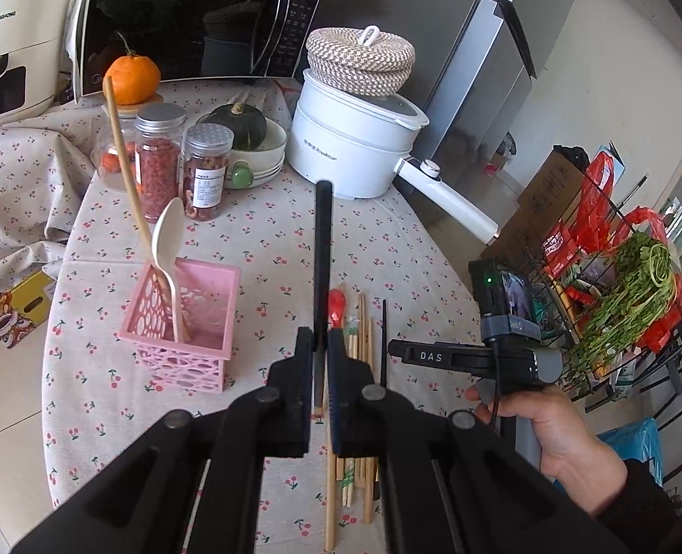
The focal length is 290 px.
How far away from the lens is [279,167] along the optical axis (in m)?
0.43

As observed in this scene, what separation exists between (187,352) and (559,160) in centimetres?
123.4

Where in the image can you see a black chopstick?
[322, 250]

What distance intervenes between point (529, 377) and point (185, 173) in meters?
0.40

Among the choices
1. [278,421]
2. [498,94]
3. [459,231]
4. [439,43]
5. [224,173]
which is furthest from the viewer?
[459,231]

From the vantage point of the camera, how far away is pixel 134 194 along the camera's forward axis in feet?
0.47

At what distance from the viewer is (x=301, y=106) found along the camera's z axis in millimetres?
421

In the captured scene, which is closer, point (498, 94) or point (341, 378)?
point (341, 378)

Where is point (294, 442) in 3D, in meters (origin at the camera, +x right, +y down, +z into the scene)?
(-0.011, 0.043, 0.066)

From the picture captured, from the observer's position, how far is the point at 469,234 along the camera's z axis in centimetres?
129.2

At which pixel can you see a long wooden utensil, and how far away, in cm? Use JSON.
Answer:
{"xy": [127, 176], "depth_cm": 13.4}

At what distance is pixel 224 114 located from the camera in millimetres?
358

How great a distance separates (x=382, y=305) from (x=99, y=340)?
1.110 feet

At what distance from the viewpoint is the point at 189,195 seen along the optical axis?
32.3cm

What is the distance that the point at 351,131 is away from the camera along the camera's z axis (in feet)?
1.31

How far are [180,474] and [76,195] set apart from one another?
22.28 inches

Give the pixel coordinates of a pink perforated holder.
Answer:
(185, 330)

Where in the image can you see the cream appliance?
(9, 45)

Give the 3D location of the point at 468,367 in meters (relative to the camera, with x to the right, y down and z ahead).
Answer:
(0.102, 0.072, 0.210)

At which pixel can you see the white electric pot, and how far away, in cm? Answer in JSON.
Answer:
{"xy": [351, 140], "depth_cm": 40.9}

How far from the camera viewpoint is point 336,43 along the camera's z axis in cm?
30.5

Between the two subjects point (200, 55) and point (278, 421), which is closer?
point (278, 421)

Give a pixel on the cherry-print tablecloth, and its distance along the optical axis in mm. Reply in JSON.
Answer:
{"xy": [261, 231], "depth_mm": 385}
